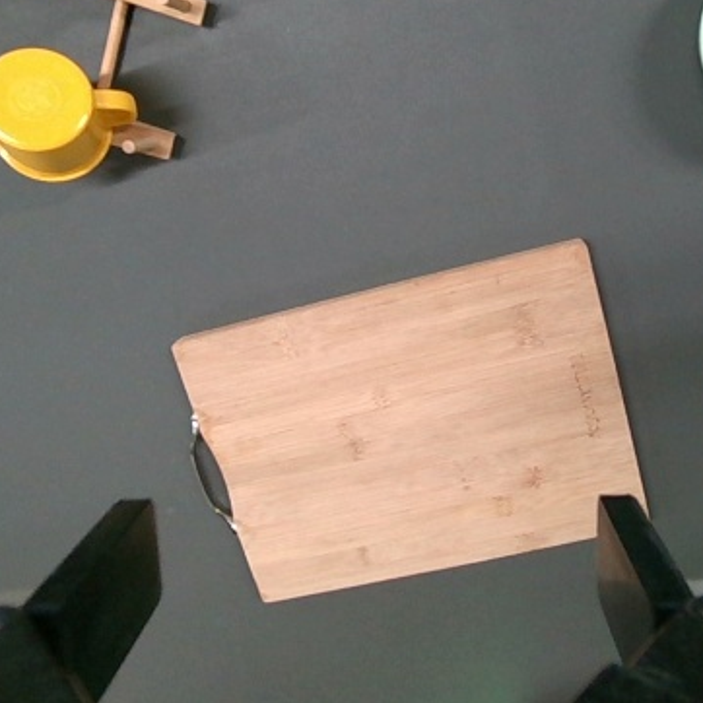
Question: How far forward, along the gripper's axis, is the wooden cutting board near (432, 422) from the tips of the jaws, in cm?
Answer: 41.8

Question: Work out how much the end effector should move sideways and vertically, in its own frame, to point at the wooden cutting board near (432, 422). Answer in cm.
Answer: right: 1.3 / down: 10.1

